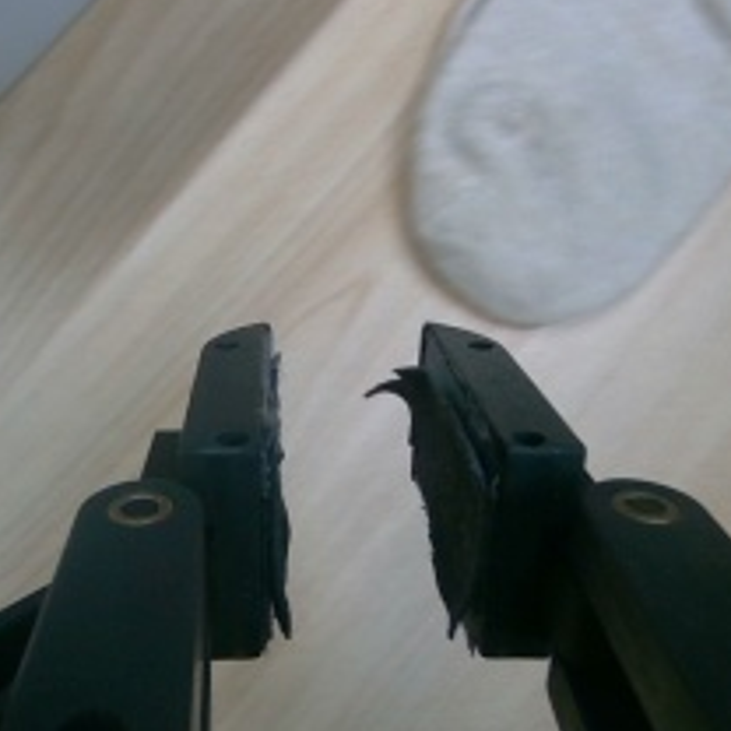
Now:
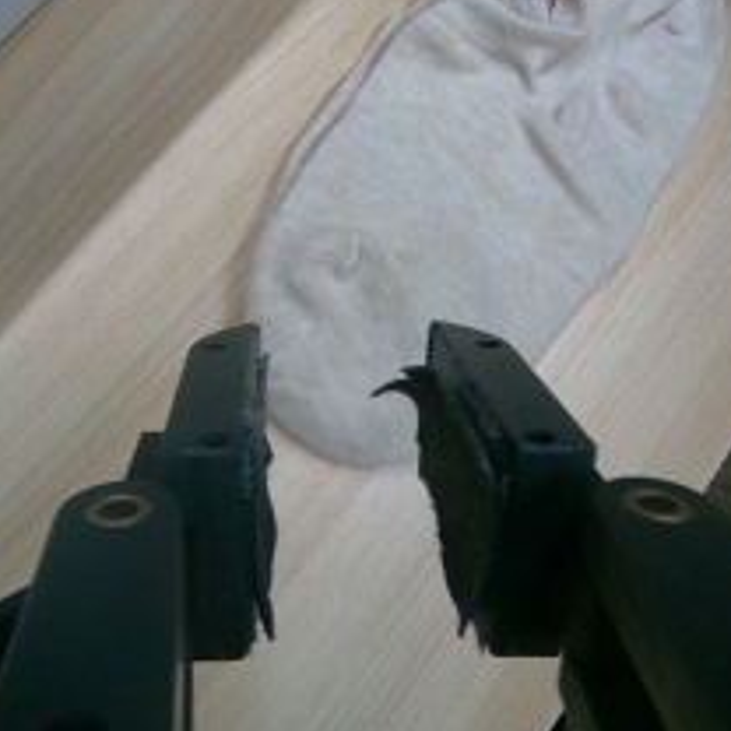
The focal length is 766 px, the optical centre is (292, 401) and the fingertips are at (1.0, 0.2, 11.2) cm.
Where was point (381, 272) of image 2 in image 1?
[545, 130]
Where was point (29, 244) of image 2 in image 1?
[205, 105]
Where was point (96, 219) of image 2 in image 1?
[267, 81]
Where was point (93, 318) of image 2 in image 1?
[263, 177]
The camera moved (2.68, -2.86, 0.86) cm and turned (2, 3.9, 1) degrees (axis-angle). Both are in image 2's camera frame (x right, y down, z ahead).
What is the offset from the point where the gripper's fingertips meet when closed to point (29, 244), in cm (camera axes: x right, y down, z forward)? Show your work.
Match in image 1: (205, 105)
Lens distortion: small
Corrected for the turn = (205, 105) rotated by (-2, -3.9, -1) degrees = (148, 134)
Shift in x = 148 - 29 = 119 px
Pixels from centre = 148 - 292 = -144 px
Depth = (focal length · move right - pixels from centre · move ahead) / shift = (766 · 2.68 - (-144) · 0.86) / 119 = (2052.88 - (-123.84)) / 119 = 2176.72 / 119 = 18.3 cm
Right of the camera = (x - centre x) · depth / focal length = (29 - 292) · 18.3 / 766 = -6.3 cm
Down from the camera = (y - centre y) · depth / focal length = (244 - 401) · 18.3 / 766 = -3.8 cm
From the fingertips = (right, down, depth) - fingertips = (-6.3, -3.8, 18.3) - (1.0, 0.2, 11.2) = (-7.3, -4.0, 7.1) cm
Between the fingers? no
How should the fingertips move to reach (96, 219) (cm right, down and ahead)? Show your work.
Match in image 1: (267, 81)
Lens distortion: small
Corrected for the turn = (267, 81) rotated by (-2, -3.9, -1) degrees = (210, 111)
Shift in x = 210 - 96 = 114 px
Pixels from centre = 210 - 292 = -82 px
Depth = (focal length · move right - pixels from centre · move ahead) / shift = (766 · 2.68 - (-82) · 0.86) / 114 = (2052.88 - (-70.52)) / 114 = 2123.4 / 114 = 18.6 cm
Right of the camera = (x - centre x) · depth / focal length = (96 - 292) · 18.6 / 766 = -4.8 cm
Down from the camera = (y - centre y) · depth / focal length = (219 - 401) · 18.6 / 766 = -4.4 cm
From the fingertips = (right, down, depth) - fingertips = (-4.8, -4.4, 18.6) - (1.0, 0.2, 11.2) = (-5.8, -4.6, 7.4) cm
Between the fingers? no
